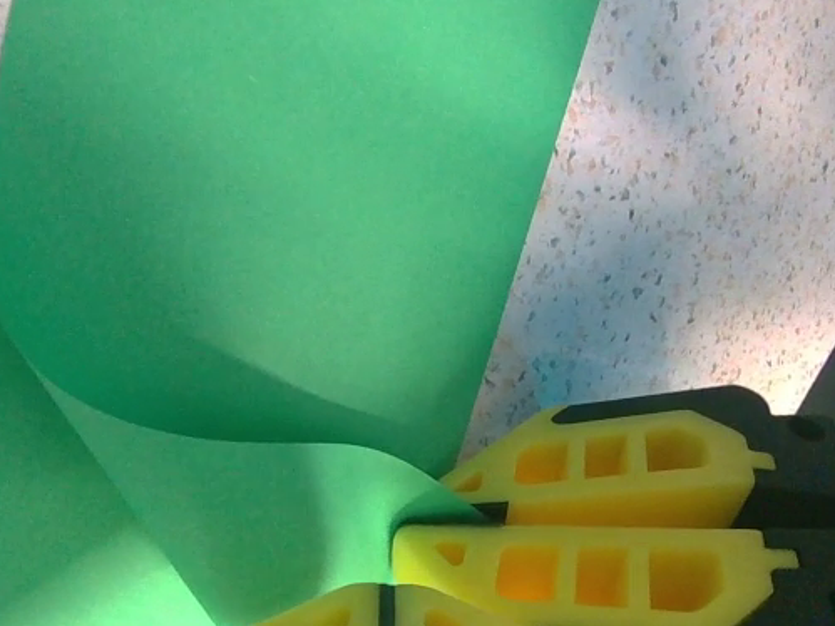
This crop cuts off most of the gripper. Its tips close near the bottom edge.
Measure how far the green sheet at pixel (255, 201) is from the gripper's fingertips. 6.5 cm
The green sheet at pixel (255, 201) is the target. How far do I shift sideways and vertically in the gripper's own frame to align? left by 2.1 cm, up by 5.2 cm
